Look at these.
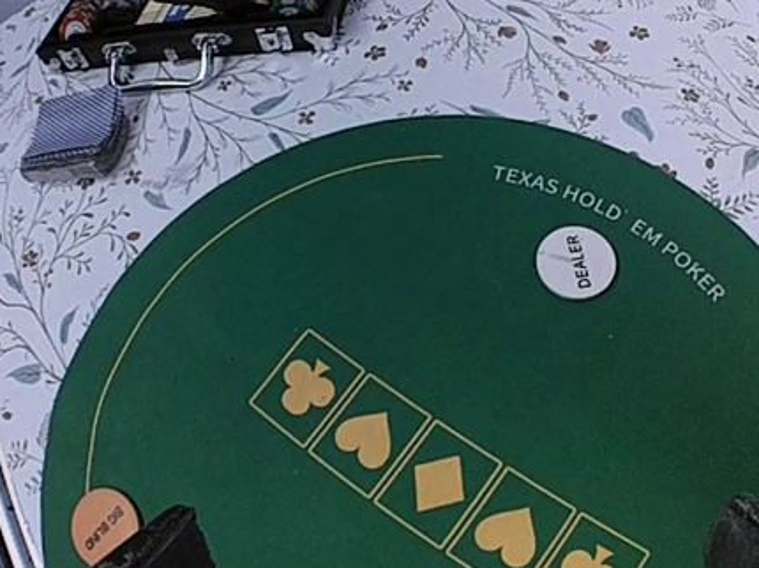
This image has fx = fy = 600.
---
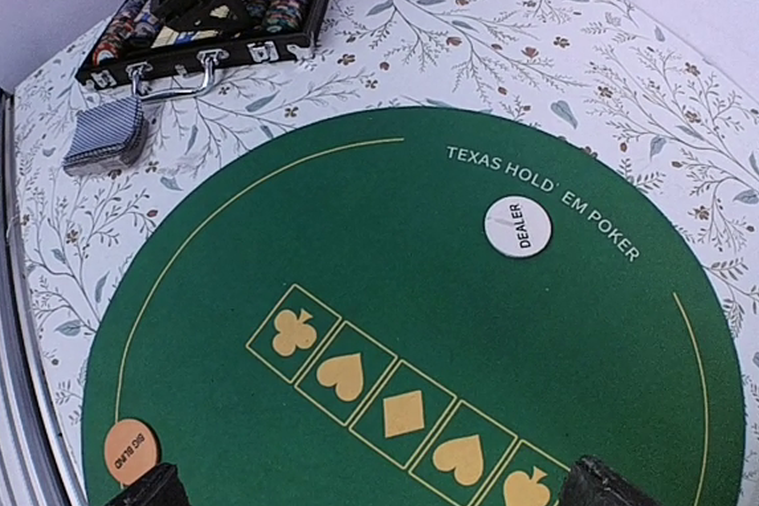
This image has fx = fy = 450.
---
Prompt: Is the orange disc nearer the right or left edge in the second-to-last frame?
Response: Left.

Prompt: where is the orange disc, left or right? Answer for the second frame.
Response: Left.

